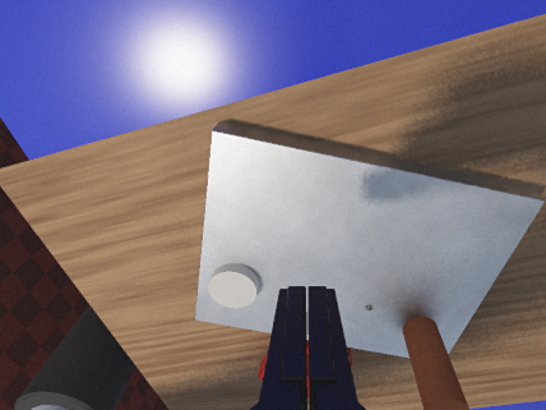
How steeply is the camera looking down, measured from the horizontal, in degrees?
59

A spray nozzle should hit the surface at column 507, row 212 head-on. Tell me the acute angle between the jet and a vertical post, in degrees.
0

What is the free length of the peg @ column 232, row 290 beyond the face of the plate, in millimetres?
8

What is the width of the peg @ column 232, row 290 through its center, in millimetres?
35

